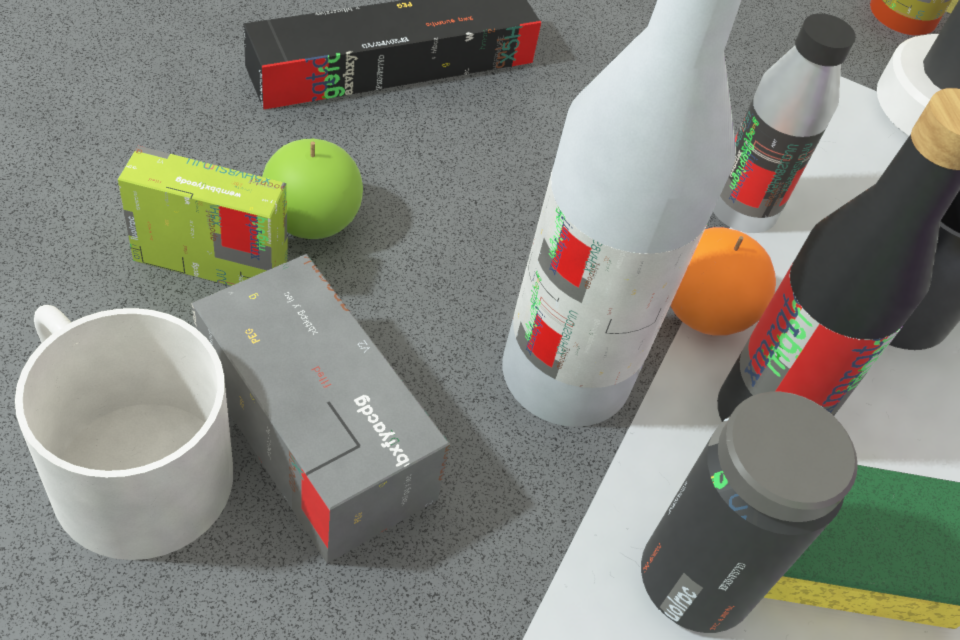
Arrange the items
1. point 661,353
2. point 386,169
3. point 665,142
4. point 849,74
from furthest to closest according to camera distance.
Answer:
1. point 849,74
2. point 386,169
3. point 661,353
4. point 665,142

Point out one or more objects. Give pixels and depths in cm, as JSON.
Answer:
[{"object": "bottle", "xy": [856, 275], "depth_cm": 48.5}]

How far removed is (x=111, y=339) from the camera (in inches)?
20.20

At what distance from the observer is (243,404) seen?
53.6 cm

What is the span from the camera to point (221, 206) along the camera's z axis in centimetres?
56.8

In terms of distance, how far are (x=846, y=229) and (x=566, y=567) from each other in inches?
8.43

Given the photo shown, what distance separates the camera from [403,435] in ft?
1.670

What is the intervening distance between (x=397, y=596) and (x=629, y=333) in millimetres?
172

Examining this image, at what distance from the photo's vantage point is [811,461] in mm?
436

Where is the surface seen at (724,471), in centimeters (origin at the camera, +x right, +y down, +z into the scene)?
(10.1, 6.2, 44.2)

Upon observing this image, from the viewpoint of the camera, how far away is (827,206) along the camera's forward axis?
2.382 feet

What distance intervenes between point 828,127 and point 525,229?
25.6 cm

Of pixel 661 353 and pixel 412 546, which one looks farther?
pixel 661 353

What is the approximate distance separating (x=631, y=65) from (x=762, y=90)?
0.744 ft

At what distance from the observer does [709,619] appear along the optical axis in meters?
0.512

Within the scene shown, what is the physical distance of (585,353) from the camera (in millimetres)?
540

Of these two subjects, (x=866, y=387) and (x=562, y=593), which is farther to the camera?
(x=866, y=387)

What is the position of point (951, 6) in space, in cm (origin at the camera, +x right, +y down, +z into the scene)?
(105.2, -70.0, 239.4)
